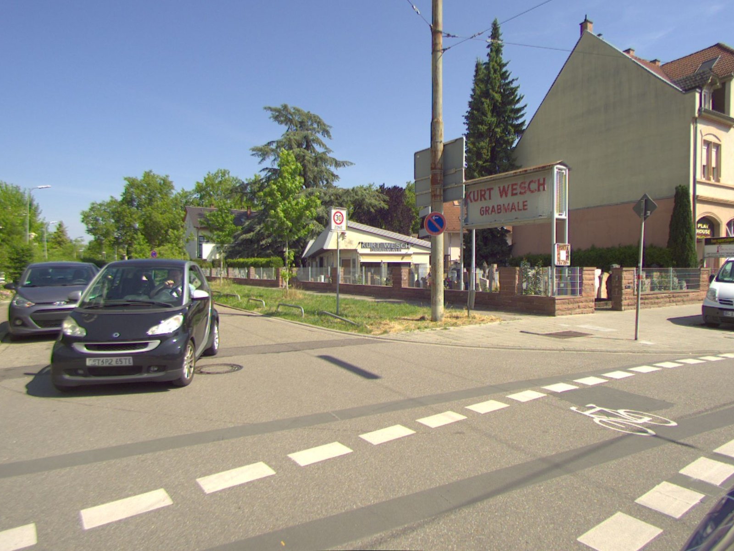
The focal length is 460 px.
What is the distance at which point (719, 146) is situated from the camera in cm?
2489

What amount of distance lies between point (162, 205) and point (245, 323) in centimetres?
7661

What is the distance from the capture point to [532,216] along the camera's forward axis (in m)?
14.9

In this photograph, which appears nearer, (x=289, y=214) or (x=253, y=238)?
(x=289, y=214)

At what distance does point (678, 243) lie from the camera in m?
23.0

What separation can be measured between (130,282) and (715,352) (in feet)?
33.4

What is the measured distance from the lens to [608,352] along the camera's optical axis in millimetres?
8023

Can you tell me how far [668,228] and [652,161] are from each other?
3803 millimetres

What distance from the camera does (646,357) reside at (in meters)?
7.71

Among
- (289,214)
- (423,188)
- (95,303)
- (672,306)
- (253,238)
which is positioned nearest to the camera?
(95,303)

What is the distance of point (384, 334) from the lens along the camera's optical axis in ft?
32.4

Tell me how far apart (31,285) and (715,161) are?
30.6 meters

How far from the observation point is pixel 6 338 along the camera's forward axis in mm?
9063

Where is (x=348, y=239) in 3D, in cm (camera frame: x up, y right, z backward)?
(218, -114, -2850)

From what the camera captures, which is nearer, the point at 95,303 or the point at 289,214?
the point at 95,303

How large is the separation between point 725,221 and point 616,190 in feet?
18.5

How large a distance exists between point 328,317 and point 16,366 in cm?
679

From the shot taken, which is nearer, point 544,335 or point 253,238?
point 544,335

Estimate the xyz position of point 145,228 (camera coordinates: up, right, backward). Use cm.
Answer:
(776, -3786, -7821)

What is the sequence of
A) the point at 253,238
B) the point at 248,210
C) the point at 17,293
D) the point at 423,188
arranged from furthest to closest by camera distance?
1. the point at 248,210
2. the point at 253,238
3. the point at 423,188
4. the point at 17,293

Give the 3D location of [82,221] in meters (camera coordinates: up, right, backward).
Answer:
(8.79, -48.20, -77.58)

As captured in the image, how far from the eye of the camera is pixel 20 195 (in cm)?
6170

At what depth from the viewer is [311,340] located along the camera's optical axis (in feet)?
29.2
